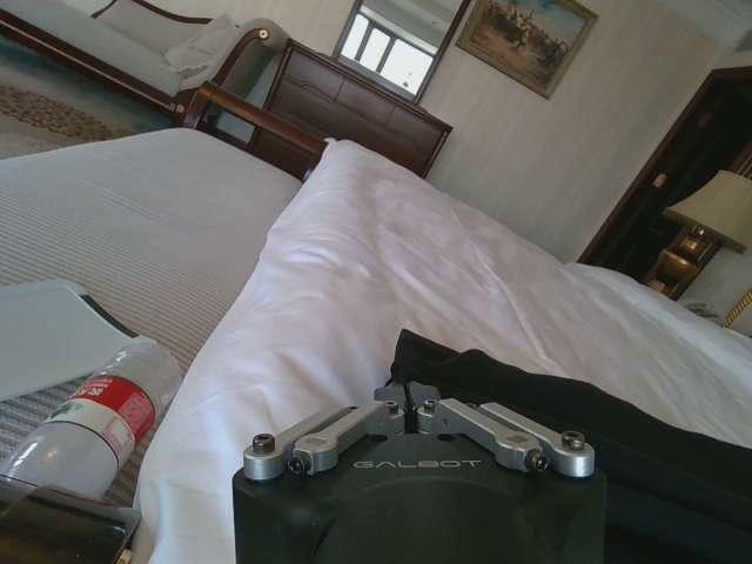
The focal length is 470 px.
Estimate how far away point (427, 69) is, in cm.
328.2
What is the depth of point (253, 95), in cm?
324.7
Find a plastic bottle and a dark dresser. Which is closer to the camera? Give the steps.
Plastic bottle: at (76, 451), depth: about 30.3 cm
Dark dresser: at (322, 96), depth: about 291.6 cm
Depths: 30.3 < 291.6
Closer to the camera: plastic bottle
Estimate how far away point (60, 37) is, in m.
2.530
